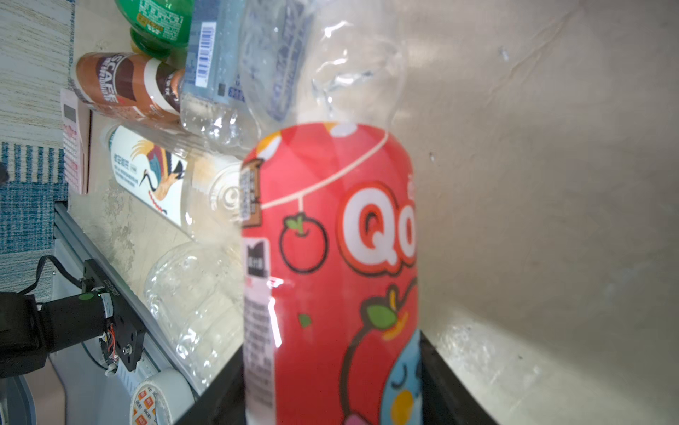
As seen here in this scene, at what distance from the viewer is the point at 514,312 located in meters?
0.116

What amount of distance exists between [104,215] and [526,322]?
1.704ft

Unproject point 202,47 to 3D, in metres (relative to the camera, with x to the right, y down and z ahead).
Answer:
(-0.078, -0.089, 0.139)

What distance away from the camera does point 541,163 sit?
0.109 meters

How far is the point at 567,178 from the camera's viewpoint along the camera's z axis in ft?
0.343

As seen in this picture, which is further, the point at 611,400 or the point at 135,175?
the point at 135,175

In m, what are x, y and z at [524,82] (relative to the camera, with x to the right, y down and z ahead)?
(0.087, -0.055, 0.110)

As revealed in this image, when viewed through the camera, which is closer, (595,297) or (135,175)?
(595,297)

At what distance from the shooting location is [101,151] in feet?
1.198

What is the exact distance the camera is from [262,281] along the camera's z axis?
0.062m

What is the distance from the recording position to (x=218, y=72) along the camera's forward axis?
0.133m

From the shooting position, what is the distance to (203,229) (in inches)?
5.81

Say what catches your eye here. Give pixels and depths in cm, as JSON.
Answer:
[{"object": "red-labelled bottle", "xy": [331, 257], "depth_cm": 5.8}]

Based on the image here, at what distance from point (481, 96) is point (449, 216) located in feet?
0.191

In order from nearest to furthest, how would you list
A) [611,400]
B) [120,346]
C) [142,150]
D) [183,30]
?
[611,400] → [142,150] → [183,30] → [120,346]

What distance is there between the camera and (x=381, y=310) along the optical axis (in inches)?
2.37

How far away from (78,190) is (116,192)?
122 mm

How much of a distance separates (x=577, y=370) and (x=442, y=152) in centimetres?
11.0
